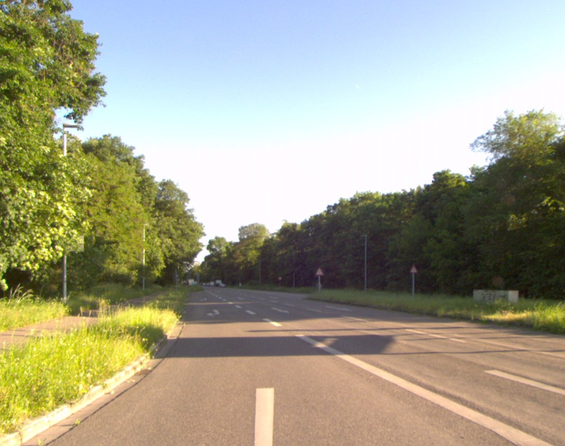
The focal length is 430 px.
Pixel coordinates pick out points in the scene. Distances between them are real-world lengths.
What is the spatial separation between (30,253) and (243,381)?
634 inches

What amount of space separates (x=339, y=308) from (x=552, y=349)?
16.8 m

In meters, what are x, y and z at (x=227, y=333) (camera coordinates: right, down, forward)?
(-1.75, 3.68, 13.94)

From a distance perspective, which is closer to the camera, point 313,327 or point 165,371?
point 165,371

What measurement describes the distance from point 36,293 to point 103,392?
15.7 metres

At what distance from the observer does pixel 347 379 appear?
7.07 meters

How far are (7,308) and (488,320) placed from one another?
60.9 ft

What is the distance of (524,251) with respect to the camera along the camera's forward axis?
111 feet

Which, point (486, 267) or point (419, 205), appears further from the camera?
point (419, 205)

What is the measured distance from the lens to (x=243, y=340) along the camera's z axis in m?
12.3

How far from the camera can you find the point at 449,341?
10.8 metres

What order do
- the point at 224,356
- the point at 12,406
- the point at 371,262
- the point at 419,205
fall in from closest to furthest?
the point at 12,406 → the point at 224,356 → the point at 419,205 → the point at 371,262

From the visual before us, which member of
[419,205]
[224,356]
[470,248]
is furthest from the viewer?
[419,205]

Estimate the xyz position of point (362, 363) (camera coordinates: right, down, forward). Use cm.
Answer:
(170, 290, 841)

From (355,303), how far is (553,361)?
18897 mm

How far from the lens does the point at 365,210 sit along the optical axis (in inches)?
2617

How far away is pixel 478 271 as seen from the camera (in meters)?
42.2

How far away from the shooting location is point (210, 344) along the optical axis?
1154 cm

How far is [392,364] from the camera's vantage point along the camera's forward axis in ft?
27.0

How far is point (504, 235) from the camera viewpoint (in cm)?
3416

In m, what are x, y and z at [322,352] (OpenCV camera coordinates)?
(0.99, 3.07, 9.71)

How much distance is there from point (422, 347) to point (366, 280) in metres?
51.1

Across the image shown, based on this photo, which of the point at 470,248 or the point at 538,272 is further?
the point at 470,248
